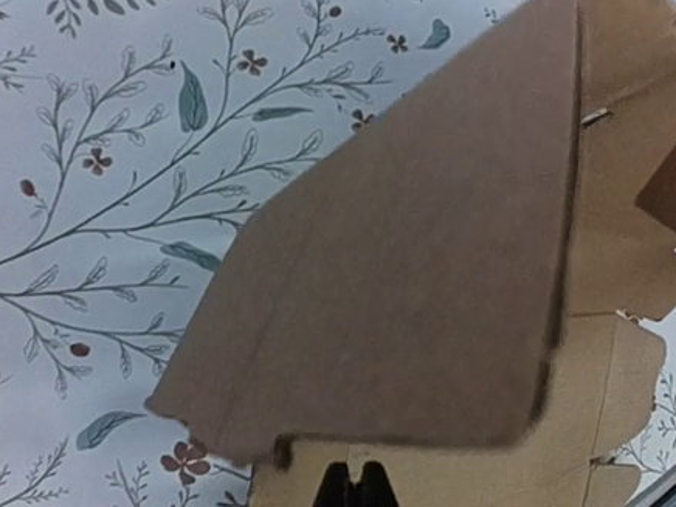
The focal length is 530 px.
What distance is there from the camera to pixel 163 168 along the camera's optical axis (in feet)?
0.722

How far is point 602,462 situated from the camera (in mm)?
282

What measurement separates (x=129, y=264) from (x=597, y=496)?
0.293m

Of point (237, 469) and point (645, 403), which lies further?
point (645, 403)

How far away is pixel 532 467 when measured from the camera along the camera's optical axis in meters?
0.258

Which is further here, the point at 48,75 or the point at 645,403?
the point at 645,403

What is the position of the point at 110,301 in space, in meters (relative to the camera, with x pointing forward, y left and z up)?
(0.205, 0.094, -0.021)

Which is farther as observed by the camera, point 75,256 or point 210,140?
point 210,140

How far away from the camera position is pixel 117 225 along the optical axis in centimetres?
21.0

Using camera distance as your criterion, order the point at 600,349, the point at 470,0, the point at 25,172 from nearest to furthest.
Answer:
1. the point at 25,172
2. the point at 600,349
3. the point at 470,0

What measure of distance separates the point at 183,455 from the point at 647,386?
0.913ft

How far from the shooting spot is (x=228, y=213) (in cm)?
22.8

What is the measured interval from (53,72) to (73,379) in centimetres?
13.5

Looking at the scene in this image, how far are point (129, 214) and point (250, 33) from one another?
4.20 inches

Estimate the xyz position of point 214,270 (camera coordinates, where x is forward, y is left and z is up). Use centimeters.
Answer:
(22.2, 5.3, -0.8)

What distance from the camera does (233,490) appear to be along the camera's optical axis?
211 millimetres

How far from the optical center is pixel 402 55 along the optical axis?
271 millimetres

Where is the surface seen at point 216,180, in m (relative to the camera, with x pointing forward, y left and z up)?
(0.228, 0.054, 0.032)

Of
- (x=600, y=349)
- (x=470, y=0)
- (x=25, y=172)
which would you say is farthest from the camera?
(x=470, y=0)

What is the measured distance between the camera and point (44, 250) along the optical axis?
0.198 meters

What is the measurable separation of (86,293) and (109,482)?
0.080 m

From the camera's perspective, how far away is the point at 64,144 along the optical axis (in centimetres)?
20.5

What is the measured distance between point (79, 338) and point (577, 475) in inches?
10.72
